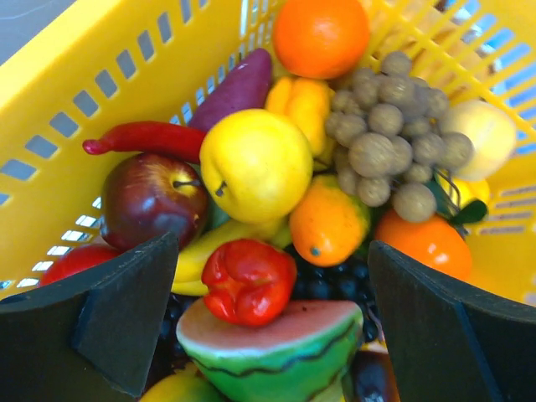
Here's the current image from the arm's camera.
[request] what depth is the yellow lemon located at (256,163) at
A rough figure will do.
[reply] 21 cm
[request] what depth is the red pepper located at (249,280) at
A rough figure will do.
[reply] 21 cm
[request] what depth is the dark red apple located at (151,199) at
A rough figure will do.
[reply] 22 cm
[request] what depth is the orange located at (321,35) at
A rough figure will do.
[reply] 24 cm
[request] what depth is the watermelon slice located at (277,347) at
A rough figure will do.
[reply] 20 cm
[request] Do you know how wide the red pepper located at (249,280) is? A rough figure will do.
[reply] 6 cm
